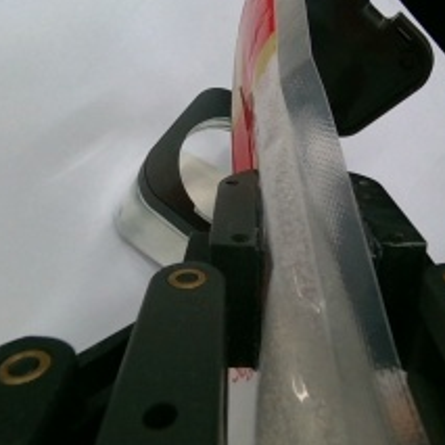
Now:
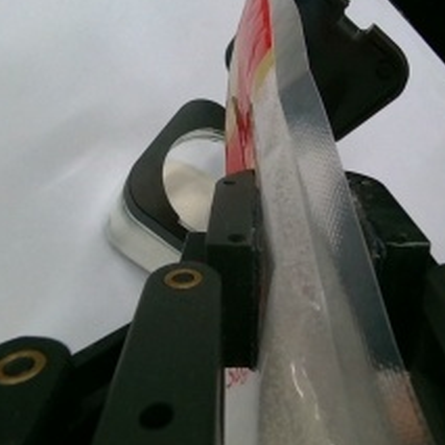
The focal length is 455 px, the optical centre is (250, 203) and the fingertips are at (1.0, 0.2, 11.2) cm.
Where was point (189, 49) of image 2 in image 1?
[203, 39]
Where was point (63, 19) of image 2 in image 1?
[76, 8]
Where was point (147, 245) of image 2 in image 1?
[160, 235]
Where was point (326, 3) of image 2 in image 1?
out of view
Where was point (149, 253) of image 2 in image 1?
[161, 244]
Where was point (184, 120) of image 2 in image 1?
[200, 108]
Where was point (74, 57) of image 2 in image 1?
[87, 45]
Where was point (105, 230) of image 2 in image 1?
[116, 221]
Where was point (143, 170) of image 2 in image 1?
[159, 157]
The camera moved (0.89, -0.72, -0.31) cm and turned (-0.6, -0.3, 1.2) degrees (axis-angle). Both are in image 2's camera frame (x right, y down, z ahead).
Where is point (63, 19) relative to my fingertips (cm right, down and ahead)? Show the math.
Match in image 1: (76, 8)
Lens distortion: small
With the camera's turn undone = (76, 8) rotated by (0.6, 0.3, -1.2) degrees = (74, 6)
Shift in y = 6 − 19 = -13 px
Pixels from centre = 6 − 203 = -197 px
Depth = (focal length × move down − pixels from centre × move ahead) ÷ shift = (455 × (-0.72) − (-197) × (-0.31)) ÷ (-13) = (-327.6 − 61.07) ÷ (-13) = -388.67 ÷ (-13) = 29.9 cm
Right of the camera = (x − centre x) × depth ÷ focal length = (63 − 250) × 29.9 ÷ 455 = -12.3 cm
Down from the camera = (y − centre y) × depth ÷ focal length = (19 − 203) × 29.9 ÷ 455 = -12.1 cm
Offset = (right, down, depth) − fingertips = (-12.3, -12.1, 29.9) − (1.0, 0.2, 11.2) = (-13.3, -12.3, 18.7) cm
Would the fingertips close on that exact spot? no
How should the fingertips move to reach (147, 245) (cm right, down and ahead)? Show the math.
Match in image 1: (160, 235)
Lens distortion: small
With the camera's turn undone = (160, 235) rotated by (0.6, 0.3, -1.2) degrees = (163, 232)
Shift in x = 163 − 147 = 16 px
Pixels from centre = 163 − 250 = -87 px
Depth = (focal length × move right − pixels from centre × move ahead) ÷ shift = (455 × 0.89 − (-87) × (-0.31)) ÷ 16 = (404.95 − 26.97) ÷ 16 = 377.98 ÷ 16 = 23.6 cm
Right of the camera = (x − centre x) × depth ÷ focal length = (147 − 250) × 23.6 ÷ 455 = -5.3 cm
Down from the camera = (y − centre y) × depth ÷ focal length = (245 − 203) × 23.6 ÷ 455 = 2.2 cm
Offset = (right, down, depth) − fingertips = (-5.3, 2.2, 23.6) − (1.0, 0.2, 11.2) = (-6.3, 2.0, 12.4) cm
Would the fingertips close on that exact spot? no
